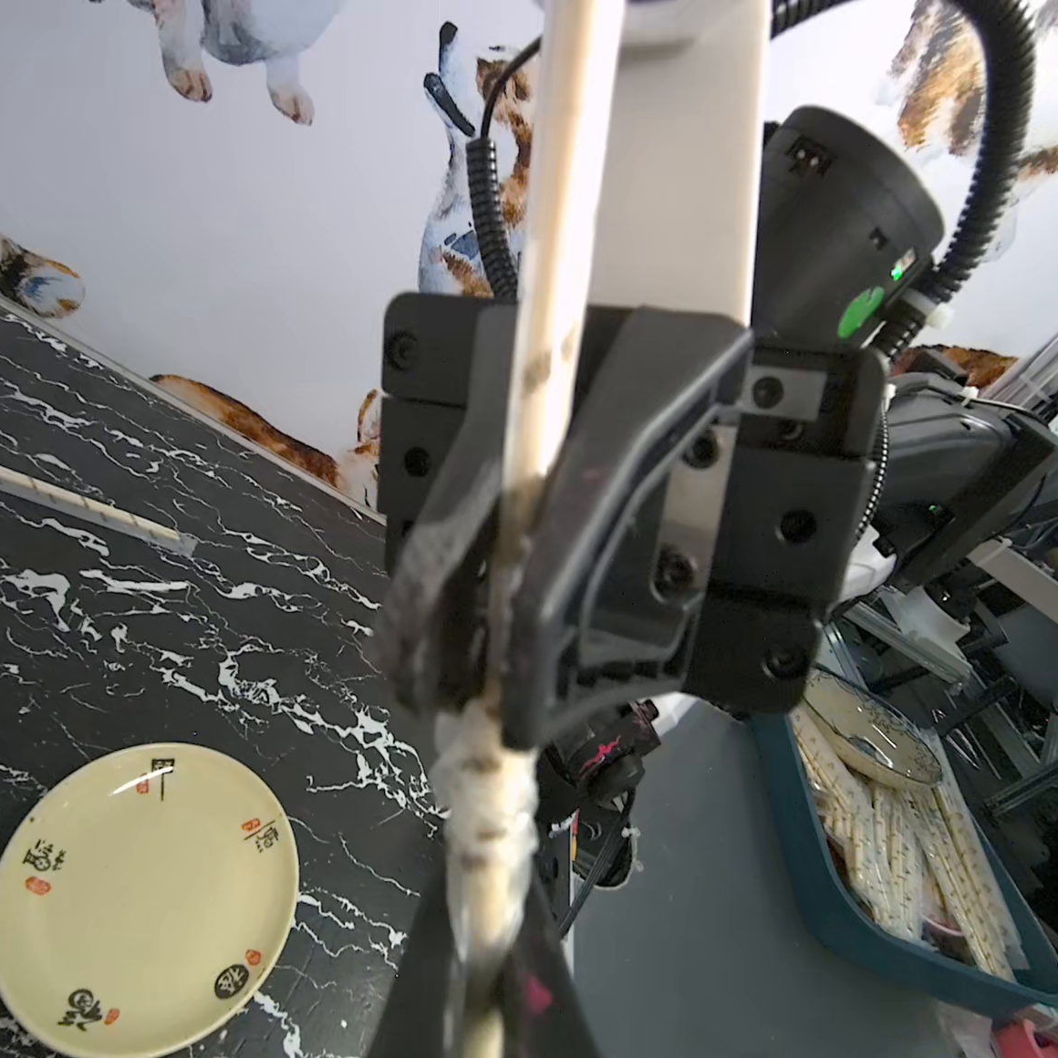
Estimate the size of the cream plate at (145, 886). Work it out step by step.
Physical size: about 14.8 cm
Opposite edges: (40, 801), (244, 1005)
Size in pixels = sqrt((244 - 40)^2 + (1005 - 801)^2) = 288 px
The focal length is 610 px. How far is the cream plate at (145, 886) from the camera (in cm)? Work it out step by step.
Depth = focal length * physical size / size in pixels = 610 * 14.8 / 288 = 31.3 cm
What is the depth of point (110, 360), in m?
0.705
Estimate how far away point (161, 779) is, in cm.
37.6
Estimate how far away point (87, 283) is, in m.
0.668
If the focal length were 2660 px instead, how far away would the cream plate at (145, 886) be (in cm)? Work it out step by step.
Depth = focal length * physical size / size in pixels = 2660 * 14.8 / 288 = 136.7 cm
